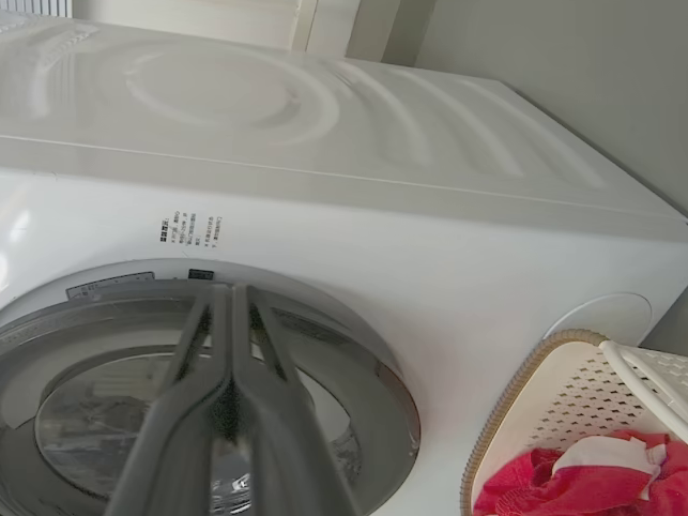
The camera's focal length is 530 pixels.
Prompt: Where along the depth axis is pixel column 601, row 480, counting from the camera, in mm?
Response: 509mm

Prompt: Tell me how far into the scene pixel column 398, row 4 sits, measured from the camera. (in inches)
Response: 40.9in

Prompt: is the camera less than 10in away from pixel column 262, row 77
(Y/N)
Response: N

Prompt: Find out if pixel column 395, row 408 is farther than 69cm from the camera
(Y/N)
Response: N

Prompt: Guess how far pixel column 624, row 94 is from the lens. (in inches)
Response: 25.2in

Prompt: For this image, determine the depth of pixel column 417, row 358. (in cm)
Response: 53.7cm

